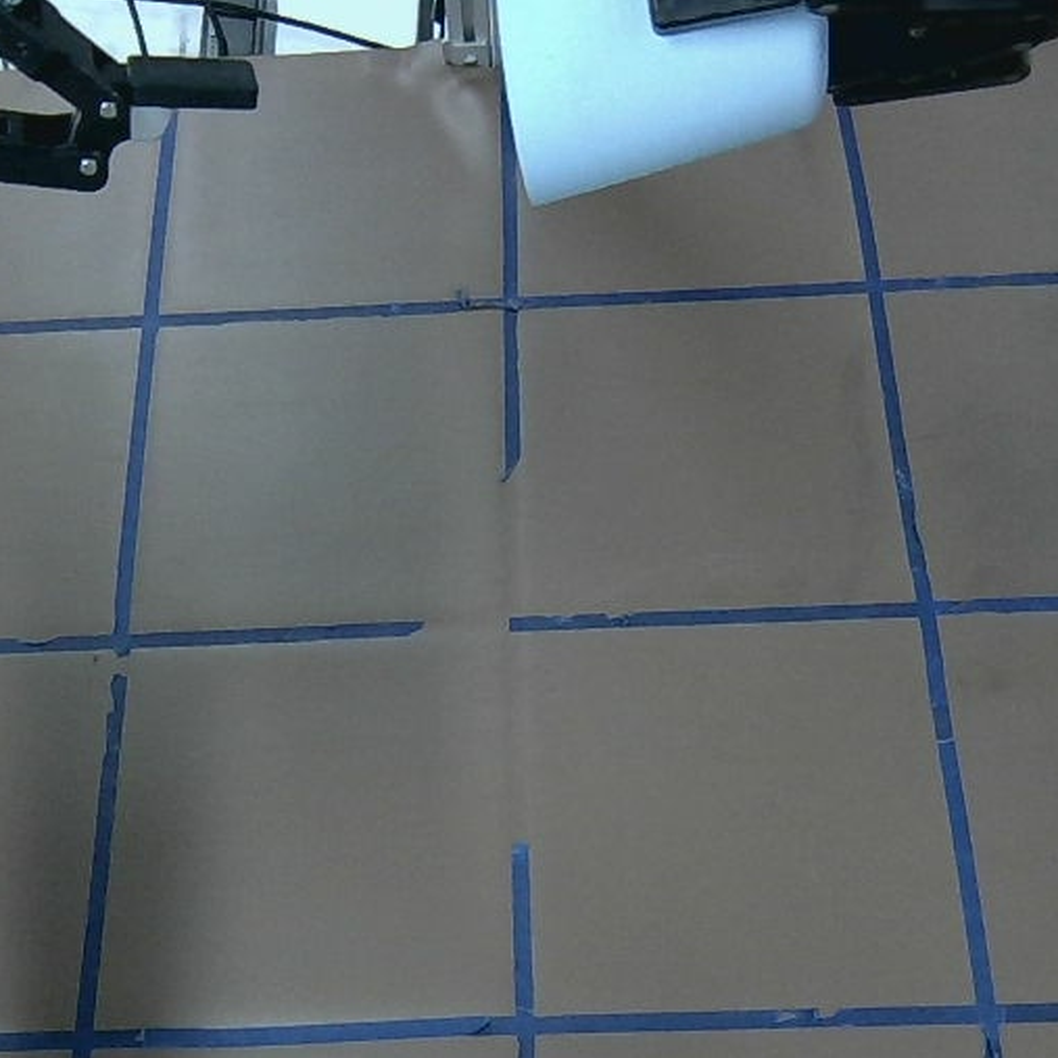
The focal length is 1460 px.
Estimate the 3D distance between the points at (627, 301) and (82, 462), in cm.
37.6
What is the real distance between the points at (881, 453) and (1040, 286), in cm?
17.1
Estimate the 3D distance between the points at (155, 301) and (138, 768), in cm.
33.8
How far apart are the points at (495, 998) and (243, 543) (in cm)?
32.6
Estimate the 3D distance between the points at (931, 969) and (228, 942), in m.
0.39
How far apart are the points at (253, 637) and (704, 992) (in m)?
0.34
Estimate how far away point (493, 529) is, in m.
0.91
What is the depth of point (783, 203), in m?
1.00
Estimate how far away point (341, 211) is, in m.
1.02
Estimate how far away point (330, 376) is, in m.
0.97
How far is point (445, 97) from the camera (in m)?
1.05
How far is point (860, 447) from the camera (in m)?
0.92
